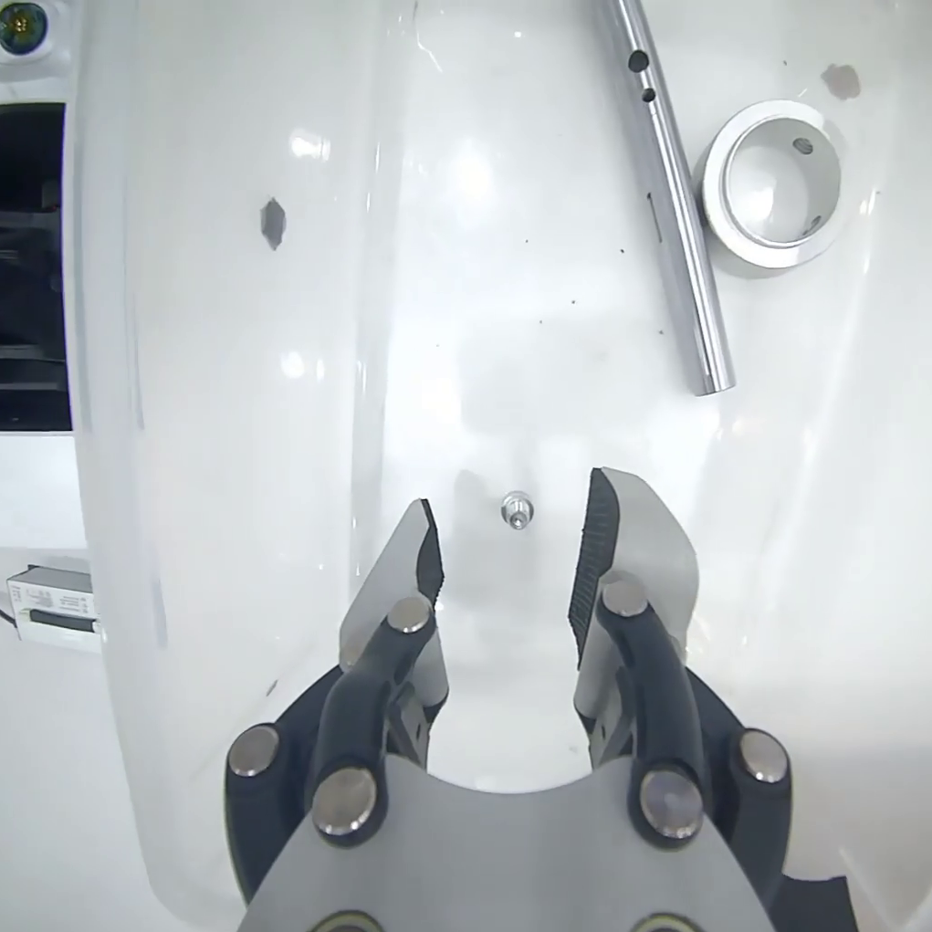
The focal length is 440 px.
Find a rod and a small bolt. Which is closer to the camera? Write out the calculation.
Rod: at (675, 228), depth ≈ 14.5 cm
Small bolt: at (516, 508), depth ≈ 17.4 cm
Compare the depths: 14.5 < 17.4
Closer to the camera: rod
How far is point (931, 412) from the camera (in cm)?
16.7
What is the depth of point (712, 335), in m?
0.15
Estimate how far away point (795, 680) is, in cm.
19.3
